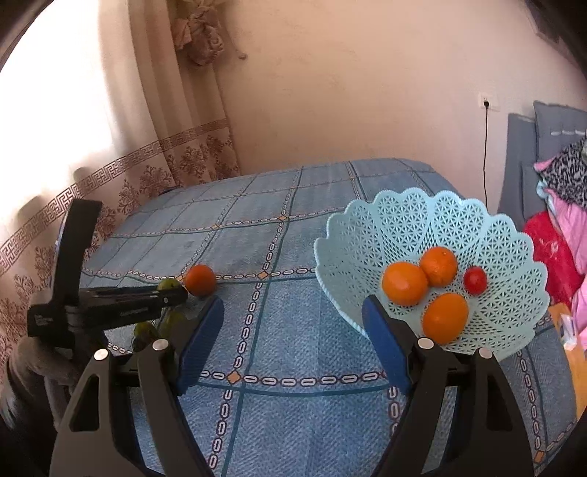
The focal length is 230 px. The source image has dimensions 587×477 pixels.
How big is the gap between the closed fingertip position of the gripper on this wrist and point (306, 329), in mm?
77

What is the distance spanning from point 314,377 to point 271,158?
1.22m

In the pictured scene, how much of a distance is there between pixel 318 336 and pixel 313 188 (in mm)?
323

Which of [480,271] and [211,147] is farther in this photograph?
[211,147]

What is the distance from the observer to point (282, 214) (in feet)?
1.24

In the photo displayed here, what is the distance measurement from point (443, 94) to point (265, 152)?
3.498 ft

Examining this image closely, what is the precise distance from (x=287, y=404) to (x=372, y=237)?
18.5cm

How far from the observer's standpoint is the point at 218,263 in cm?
30.2

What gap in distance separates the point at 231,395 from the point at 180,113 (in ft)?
3.13

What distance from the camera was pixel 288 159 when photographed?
120.8cm

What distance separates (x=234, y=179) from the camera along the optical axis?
616 millimetres

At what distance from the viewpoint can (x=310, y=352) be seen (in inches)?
6.76

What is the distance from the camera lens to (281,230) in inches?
13.36

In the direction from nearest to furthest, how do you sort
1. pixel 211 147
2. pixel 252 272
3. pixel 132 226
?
pixel 252 272 → pixel 132 226 → pixel 211 147

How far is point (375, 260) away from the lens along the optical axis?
22.5 centimetres

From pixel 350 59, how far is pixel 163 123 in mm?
914

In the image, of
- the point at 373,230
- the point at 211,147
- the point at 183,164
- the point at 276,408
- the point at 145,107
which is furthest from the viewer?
the point at 211,147

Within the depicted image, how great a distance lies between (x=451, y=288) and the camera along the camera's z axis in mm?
172

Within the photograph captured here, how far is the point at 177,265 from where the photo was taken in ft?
1.03

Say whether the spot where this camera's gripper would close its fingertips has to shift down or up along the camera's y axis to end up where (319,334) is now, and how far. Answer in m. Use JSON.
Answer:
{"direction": "down", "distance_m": 0.045}

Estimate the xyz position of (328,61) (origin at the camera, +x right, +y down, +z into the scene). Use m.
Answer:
(0.185, -0.894, 0.855)

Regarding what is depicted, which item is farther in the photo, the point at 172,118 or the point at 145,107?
the point at 172,118

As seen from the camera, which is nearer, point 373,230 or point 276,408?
point 276,408

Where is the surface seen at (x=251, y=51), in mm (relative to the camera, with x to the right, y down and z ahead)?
(-207, -996, 867)

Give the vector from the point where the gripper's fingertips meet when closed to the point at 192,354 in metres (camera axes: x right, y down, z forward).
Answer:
(-0.039, 0.007, -0.057)

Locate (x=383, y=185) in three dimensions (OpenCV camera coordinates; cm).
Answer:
(16.7, -10.0, 37.4)

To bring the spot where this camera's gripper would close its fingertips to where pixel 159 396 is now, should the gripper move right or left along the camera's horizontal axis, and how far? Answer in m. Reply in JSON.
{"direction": "left", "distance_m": 0.040}
